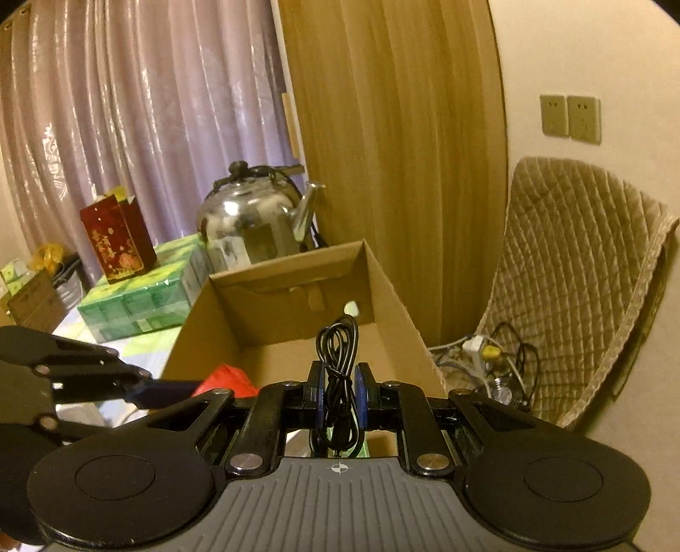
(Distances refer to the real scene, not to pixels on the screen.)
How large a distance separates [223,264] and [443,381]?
48.1cm

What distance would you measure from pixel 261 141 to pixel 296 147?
47.0 centimetres

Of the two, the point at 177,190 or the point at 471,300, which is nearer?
the point at 471,300

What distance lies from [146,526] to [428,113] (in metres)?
0.743

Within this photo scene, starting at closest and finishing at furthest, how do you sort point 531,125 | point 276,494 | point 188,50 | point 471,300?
point 276,494, point 531,125, point 471,300, point 188,50

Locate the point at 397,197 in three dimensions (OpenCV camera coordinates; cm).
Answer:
(13.1, -21.6, 68.3)

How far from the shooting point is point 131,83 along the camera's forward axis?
101.7cm

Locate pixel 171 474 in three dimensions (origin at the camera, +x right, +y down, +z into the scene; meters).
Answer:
(-0.032, 0.034, 0.047)

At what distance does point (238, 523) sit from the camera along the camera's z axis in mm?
38

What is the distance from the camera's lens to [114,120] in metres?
1.055

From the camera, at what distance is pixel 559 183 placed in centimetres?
46.0

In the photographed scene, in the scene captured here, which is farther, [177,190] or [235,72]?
[177,190]

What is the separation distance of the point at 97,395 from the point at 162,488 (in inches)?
4.96

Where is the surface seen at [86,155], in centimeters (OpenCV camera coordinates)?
(-126.3, -69.1, 110.0)

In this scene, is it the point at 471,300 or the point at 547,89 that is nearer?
the point at 547,89

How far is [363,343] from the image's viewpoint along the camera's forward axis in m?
0.419

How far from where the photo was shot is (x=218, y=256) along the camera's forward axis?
21.72 inches

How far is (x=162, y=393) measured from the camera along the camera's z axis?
15.2cm

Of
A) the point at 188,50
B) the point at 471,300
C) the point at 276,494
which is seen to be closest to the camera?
the point at 276,494

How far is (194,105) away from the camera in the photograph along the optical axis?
116.1 cm

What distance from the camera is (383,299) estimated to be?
34.0 cm

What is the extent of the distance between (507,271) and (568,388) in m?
0.311

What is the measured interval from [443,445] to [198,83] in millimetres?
1585
